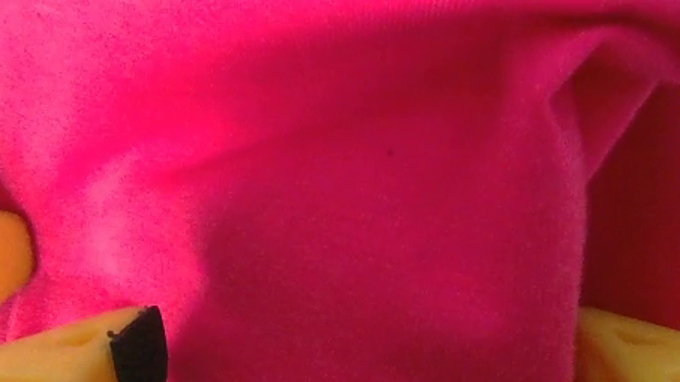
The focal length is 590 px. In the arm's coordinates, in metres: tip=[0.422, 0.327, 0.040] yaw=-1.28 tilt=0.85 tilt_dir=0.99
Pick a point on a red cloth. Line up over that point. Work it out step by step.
Red cloth: pixel (364, 96)
Spot straight below the gripper: (357, 336)
Gap right in the picture ≈ 0.010 m
Gap up in the picture ≈ 0.037 m
Picture right, in the arm's axes = (cos(yaw), sin(yaw)) = (cos(-1.28), sin(-1.28)) = (0.287, -0.958)
Picture up, in the arm's axes = (-sin(yaw), cos(yaw)) = (0.958, 0.287)
Move = gap right × picture right + gap up × picture up = 0.010 × (0.287, -0.958) + 0.037 × (0.958, 0.287) = (0.038, 0.001) m
New position = tip + move = (0.422, 0.327) + (0.038, 0.001) = (0.460, 0.328) m
Distance to move = √(0.038² + 0.001²) = 0.038 m
Lined up before the move (within 0.02 m)? 0.038 ≥ 0.02, so no
